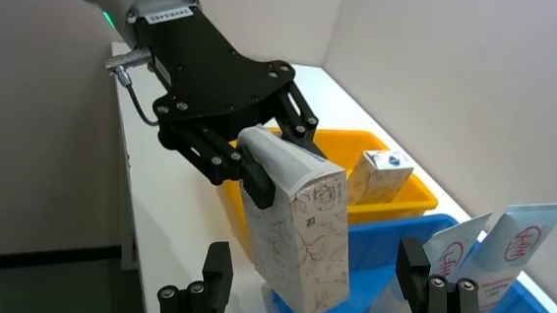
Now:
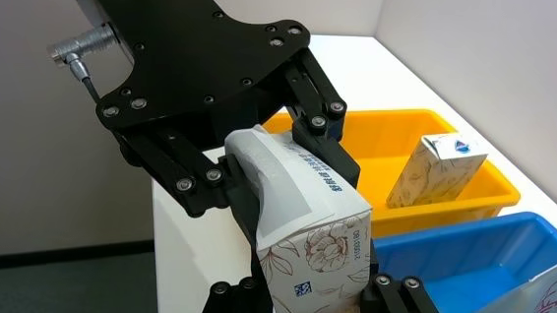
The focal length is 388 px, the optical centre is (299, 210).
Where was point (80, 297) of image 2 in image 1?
[15, 306]
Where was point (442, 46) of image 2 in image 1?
[379, 80]
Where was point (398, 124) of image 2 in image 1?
[344, 142]
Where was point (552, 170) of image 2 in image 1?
[464, 185]
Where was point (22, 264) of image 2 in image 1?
out of view
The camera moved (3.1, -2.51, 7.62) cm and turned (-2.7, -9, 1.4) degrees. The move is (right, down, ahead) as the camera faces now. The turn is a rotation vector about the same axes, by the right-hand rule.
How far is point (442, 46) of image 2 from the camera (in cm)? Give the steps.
In image 1: (379, 80)
Lens distortion: small
Without the rotation = (379, 80) rotated by (2.7, 9, -1.4) degrees = (444, 50)
Disparity in y = 50 - 46 = 4 px, too small to triangulate
Depth ≈ 69.8 cm
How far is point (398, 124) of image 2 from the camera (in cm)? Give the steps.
In image 1: (344, 142)
Lens distortion: small
Without the rotation = (344, 142) rotated by (2.7, 9, -1.4) degrees = (406, 119)
Disparity in x = 406 - 398 = 8 px, too small to triangulate
Depth ≈ 49.2 cm
